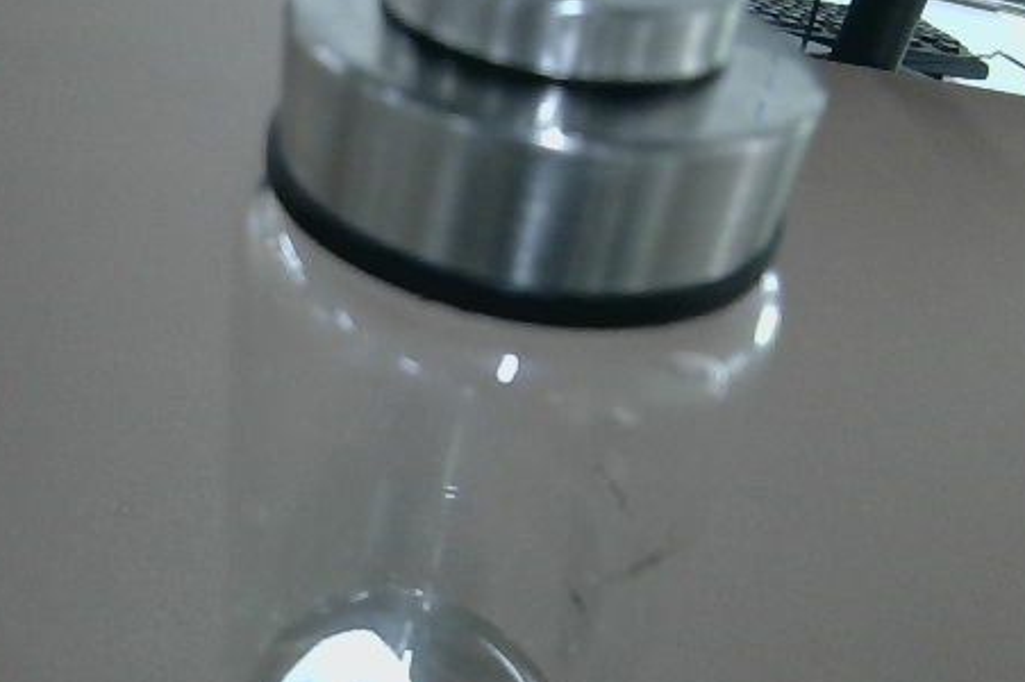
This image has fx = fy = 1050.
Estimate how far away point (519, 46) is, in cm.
8.5
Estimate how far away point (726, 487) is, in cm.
29.7
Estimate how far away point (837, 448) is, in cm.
31.7
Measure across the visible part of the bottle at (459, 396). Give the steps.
Physical size ≈ 15.0 cm
Opposite edges: (237, 352), (732, 450)
Size in the image = √((732 - 237)² + (450 - 352)²) = 505 px
